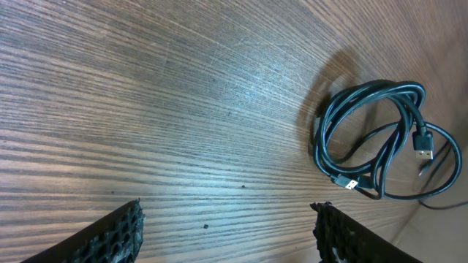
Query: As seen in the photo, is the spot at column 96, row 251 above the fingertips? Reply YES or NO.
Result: NO
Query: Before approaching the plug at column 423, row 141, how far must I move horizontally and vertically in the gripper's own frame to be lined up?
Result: 0.175 metres right; 0.031 metres down
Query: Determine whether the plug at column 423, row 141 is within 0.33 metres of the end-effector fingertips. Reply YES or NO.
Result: YES
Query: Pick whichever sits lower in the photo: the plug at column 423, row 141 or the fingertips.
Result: the fingertips
